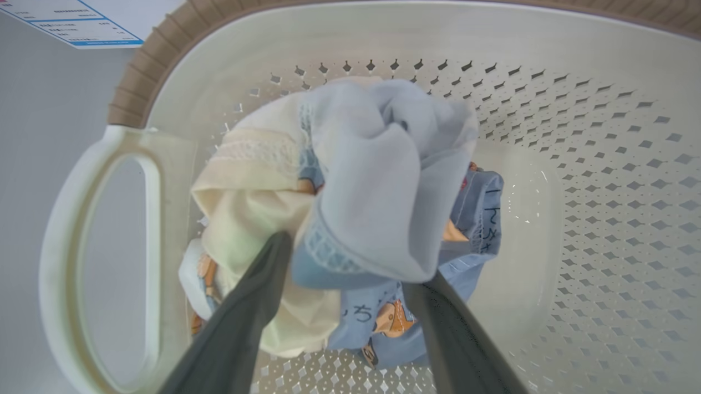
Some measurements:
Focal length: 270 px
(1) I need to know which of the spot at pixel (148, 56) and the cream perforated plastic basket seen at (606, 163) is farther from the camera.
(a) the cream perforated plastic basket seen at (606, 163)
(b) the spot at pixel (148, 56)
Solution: (a) the cream perforated plastic basket seen at (606, 163)
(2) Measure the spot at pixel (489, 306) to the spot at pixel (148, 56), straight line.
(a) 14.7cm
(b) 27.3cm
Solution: (b) 27.3cm
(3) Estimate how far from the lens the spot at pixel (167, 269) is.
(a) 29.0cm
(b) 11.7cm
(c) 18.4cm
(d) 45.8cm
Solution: (b) 11.7cm
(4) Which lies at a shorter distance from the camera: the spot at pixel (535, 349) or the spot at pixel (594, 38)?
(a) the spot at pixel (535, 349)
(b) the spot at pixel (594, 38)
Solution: (b) the spot at pixel (594, 38)
